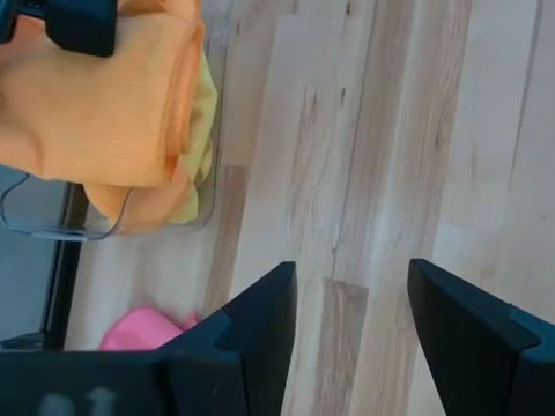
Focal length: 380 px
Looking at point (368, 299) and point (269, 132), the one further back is point (269, 132).
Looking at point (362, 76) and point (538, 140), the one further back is point (362, 76).
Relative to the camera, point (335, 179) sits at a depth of 12.4 inches.
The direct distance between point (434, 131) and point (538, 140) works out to 2.8 inches.
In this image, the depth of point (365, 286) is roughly 11.5 inches.
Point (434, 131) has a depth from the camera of 10.9 inches.
